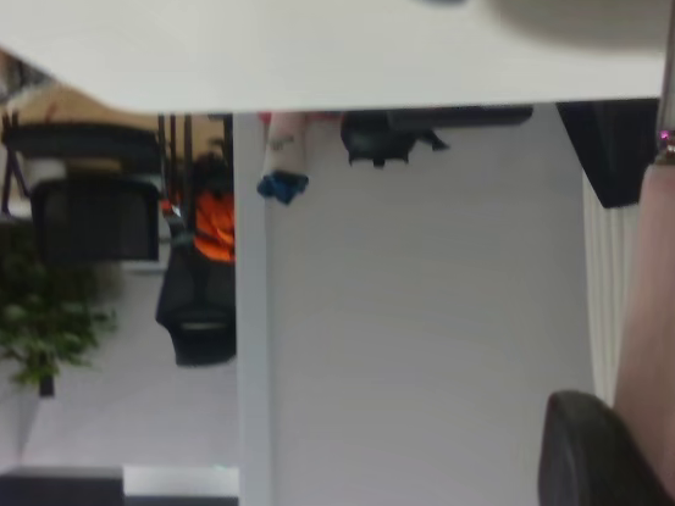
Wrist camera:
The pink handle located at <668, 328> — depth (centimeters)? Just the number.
12.1

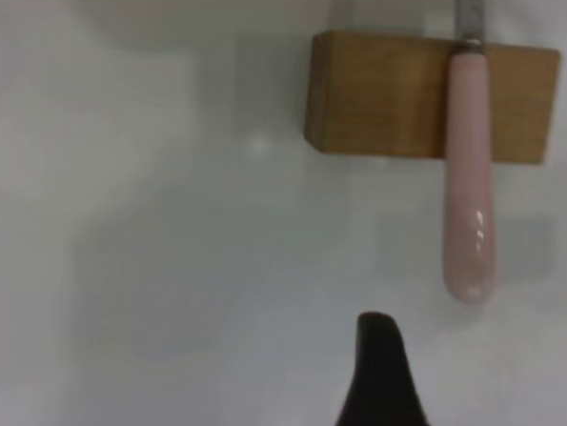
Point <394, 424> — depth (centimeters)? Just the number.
8.1

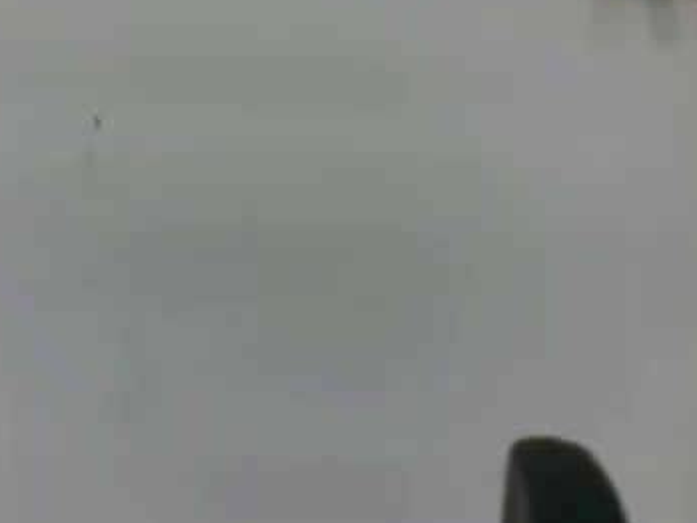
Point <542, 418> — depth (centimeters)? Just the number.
48.9

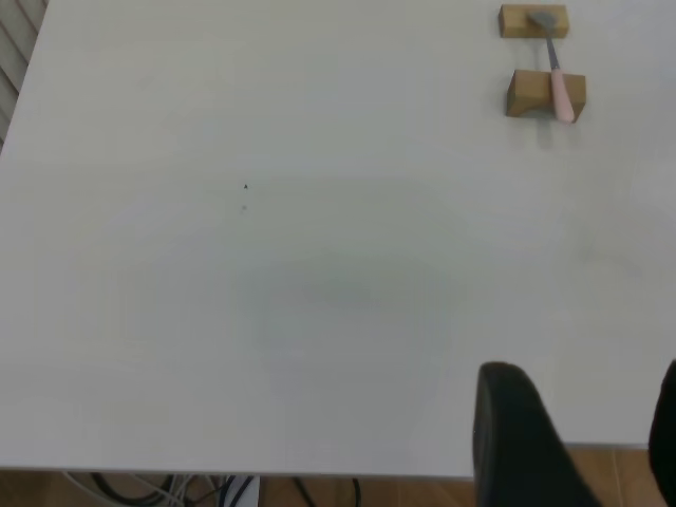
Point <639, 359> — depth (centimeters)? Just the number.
47.2

